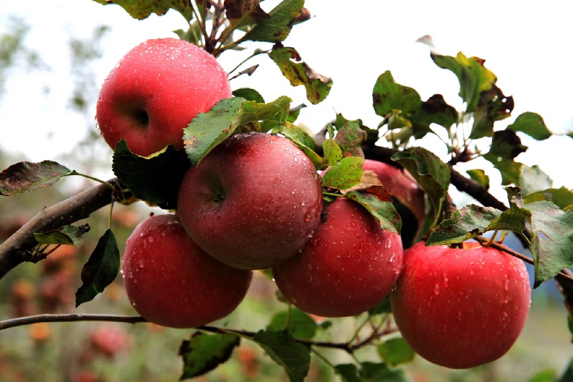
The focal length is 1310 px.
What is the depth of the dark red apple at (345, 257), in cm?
68.2
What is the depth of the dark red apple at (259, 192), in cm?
65.1
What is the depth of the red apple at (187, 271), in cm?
70.2
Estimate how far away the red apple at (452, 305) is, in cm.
69.3
